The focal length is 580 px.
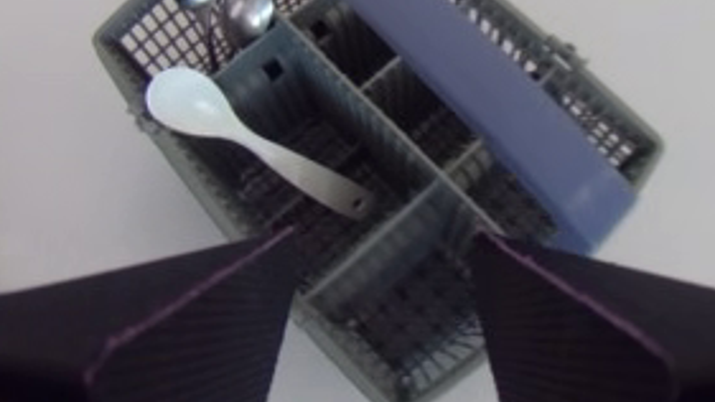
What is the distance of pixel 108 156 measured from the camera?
0.364 meters

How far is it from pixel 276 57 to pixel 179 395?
20.9 centimetres

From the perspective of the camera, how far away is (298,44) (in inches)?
9.67

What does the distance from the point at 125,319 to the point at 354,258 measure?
155 millimetres

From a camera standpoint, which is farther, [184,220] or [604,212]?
[184,220]

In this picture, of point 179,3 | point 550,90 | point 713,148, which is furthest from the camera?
point 713,148

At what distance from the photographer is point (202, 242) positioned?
34.4cm

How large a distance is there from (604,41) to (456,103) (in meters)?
0.279

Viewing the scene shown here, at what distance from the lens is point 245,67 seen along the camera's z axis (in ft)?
0.829

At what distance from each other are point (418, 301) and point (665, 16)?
257 mm

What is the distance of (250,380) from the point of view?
0.111 meters

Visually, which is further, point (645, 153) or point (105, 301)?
point (645, 153)

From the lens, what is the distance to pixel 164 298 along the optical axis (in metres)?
0.078

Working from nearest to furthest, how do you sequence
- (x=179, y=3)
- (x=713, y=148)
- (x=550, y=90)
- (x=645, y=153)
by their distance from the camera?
(x=645, y=153) → (x=550, y=90) → (x=179, y=3) → (x=713, y=148)

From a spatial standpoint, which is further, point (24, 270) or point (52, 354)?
point (24, 270)

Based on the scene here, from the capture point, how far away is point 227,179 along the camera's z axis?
0.313 meters

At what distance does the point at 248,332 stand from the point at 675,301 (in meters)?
0.074

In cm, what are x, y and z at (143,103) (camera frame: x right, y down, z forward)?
(-9.3, -4.0, 23.6)

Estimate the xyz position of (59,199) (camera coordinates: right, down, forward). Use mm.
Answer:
(-203, 7, 360)

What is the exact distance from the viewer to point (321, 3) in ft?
0.843

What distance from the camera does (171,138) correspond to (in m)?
0.240

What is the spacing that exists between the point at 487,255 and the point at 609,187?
0.031m

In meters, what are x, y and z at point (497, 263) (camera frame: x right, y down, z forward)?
(0.029, 0.013, 0.118)
